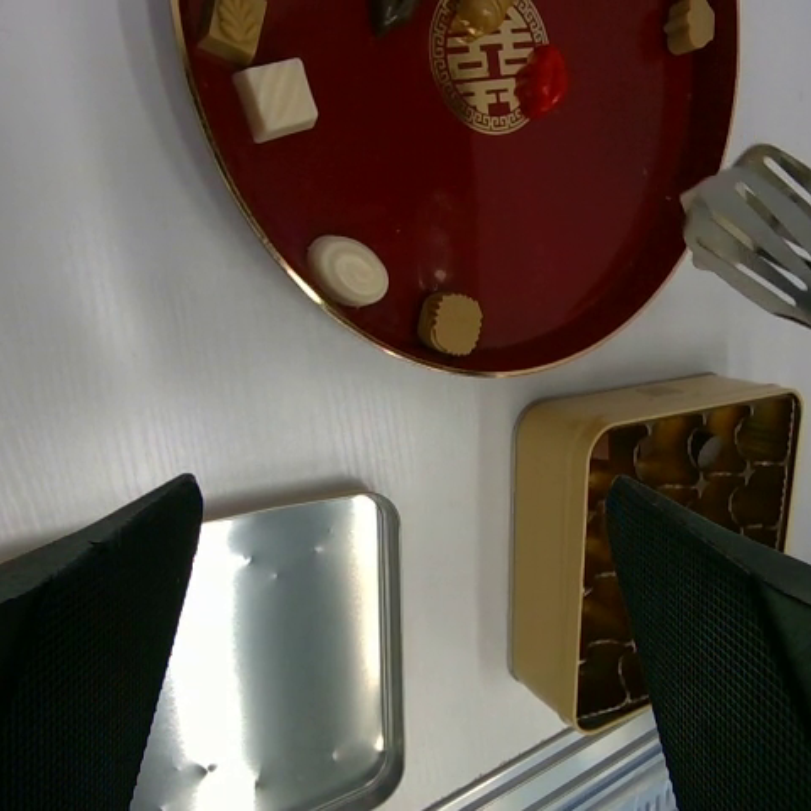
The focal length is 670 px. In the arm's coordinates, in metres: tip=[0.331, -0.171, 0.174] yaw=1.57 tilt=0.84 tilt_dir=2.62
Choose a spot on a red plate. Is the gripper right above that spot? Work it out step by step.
Red plate: at (548, 220)
Going straight down, the gripper lands at: (226, 395)
Error right in the picture ≈ 0.170 m
Error up in the picture ≈ 0.081 m
Picture right, in the arm's axes = (cos(yaw), sin(yaw)) = (cos(1.57), sin(1.57)) = (0.001, 1.000)
Picture up, in the arm's axes = (-sin(yaw), cos(yaw)) = (-1.000, 0.001)
Move = error right × picture right + error up × picture up = 0.170 × (0.001, 1.000) + 0.081 × (-1.000, 0.001) = (-0.081, 0.170) m
Goal = tip + move = (0.331, -0.171) + (-0.081, 0.170) = (0.250, -0.001) m
Length of the move = √((-0.081)² + 0.170²) = 0.188 m
Lined up (within 0.02 m)? 0.188 ≥ 0.02, so no
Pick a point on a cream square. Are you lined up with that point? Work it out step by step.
Cream square: at (274, 92)
Going straight down, the gripper lands at: (226, 395)
Error right in the picture ≈ 0.019 m
Error up in the picture ≈ 0.120 m
Picture right, in the arm's axes = (cos(yaw), sin(yaw)) = (cos(1.57), sin(1.57)) = (0.001, 1.000)
Picture up, in the arm's axes = (-sin(yaw), cos(yaw)) = (-1.000, 0.001)
Move = error right × picture right + error up × picture up = 0.019 × (0.001, 1.000) + 0.120 × (-1.000, 0.001) = (-0.120, 0.019) m
Goal = tip + move = (0.331, -0.171) + (-0.120, 0.019) = (0.211, -0.152) m
Length of the move = √((-0.120)² + 0.019²) = 0.121 m
Lined up (within 0.02 m)? 0.121 ≥ 0.02, so no
